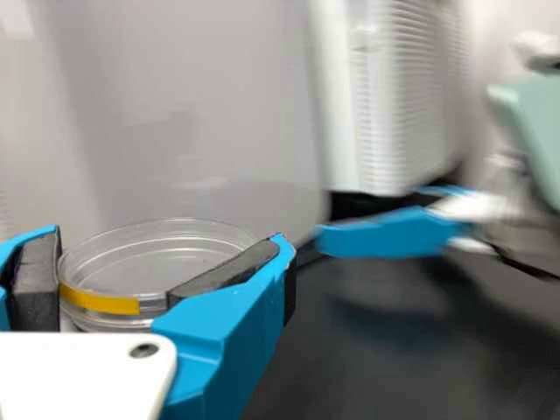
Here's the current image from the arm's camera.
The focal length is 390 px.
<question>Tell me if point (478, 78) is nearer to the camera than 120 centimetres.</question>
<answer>Yes</answer>
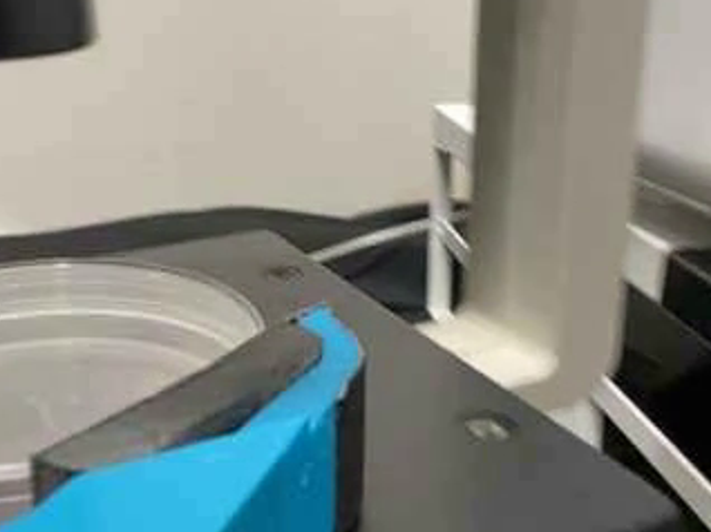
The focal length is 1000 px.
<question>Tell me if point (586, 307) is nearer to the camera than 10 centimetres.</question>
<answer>No</answer>
